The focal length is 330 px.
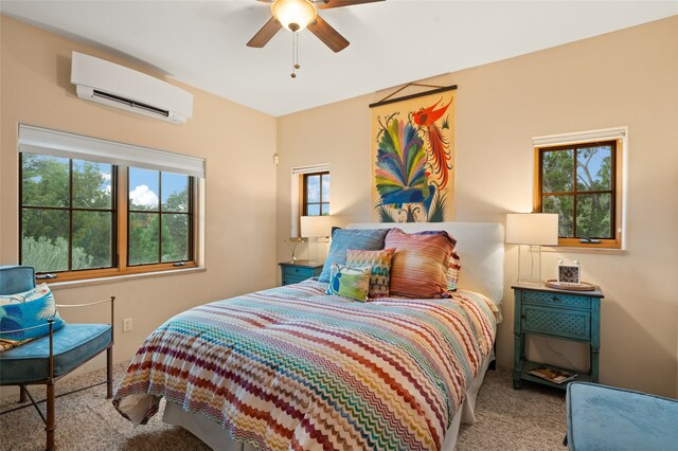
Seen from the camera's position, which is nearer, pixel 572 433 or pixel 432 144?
pixel 572 433

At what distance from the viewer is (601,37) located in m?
2.47

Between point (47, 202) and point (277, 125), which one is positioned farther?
point (277, 125)

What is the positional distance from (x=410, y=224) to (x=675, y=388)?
7.00 feet

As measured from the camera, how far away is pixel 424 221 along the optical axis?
10.6ft

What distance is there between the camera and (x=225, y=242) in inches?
147

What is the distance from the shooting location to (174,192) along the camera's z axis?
3.40m

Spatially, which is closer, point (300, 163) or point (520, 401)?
point (520, 401)

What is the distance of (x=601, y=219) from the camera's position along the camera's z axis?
2559 mm

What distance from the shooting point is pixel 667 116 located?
2.26 m

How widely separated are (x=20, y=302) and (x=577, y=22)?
13.2 ft

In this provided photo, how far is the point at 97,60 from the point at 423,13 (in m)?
2.42

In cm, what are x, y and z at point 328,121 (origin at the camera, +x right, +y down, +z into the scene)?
(-12, -122, 388)

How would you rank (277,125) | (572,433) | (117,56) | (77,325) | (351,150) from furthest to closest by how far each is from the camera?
1. (277,125)
2. (351,150)
3. (117,56)
4. (77,325)
5. (572,433)

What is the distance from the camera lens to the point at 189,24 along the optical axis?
2371mm

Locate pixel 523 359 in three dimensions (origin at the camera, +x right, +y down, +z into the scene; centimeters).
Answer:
(137, 99, 247)

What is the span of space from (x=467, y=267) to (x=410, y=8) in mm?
2001

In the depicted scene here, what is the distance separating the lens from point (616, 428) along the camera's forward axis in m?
1.10

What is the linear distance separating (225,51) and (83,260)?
2.09 meters

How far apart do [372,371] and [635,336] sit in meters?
2.25

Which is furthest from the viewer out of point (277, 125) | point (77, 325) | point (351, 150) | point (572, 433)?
point (277, 125)

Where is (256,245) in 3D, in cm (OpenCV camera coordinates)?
(-101, 24, 411)

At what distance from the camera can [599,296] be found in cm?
215
